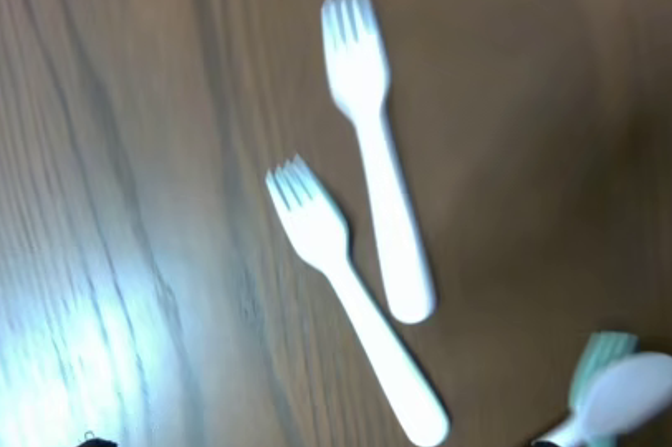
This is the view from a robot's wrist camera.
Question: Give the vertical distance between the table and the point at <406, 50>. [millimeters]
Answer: Roughly 0 millimeters.

